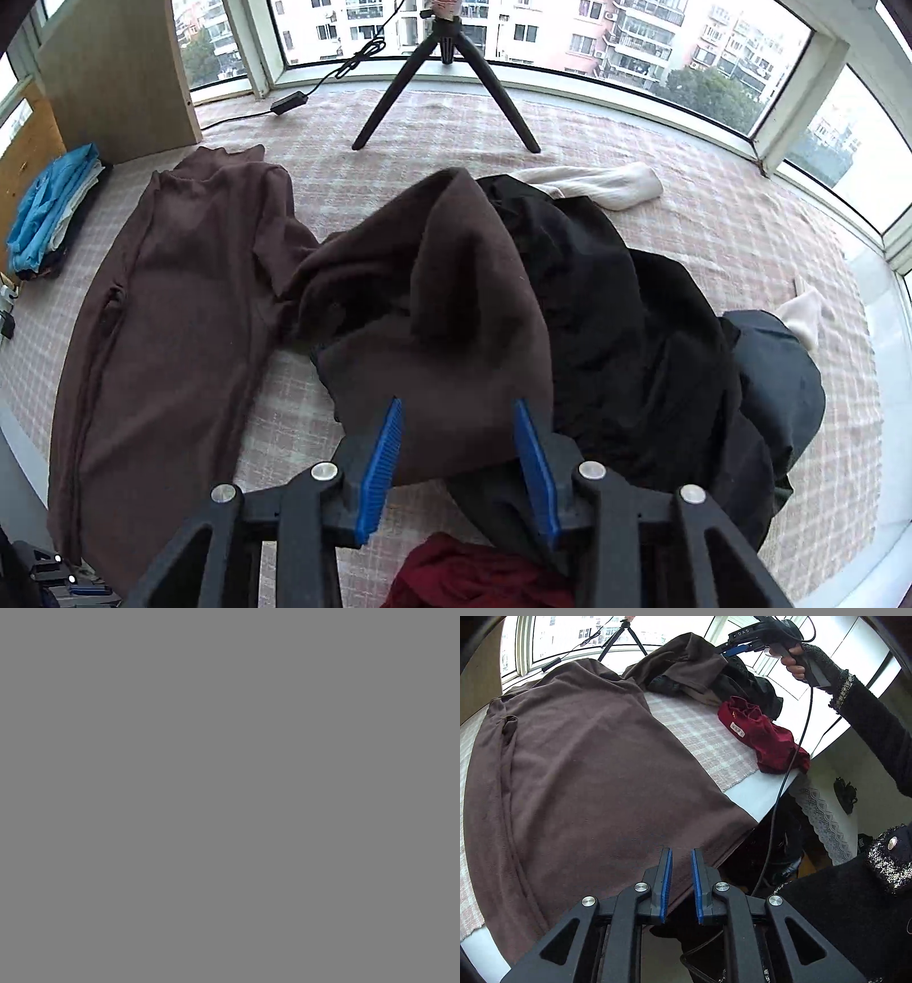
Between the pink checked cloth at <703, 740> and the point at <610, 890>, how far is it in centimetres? 26.4 cm
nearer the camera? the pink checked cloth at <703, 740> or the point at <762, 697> the pink checked cloth at <703, 740>
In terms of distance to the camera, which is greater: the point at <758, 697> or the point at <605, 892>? the point at <758, 697>
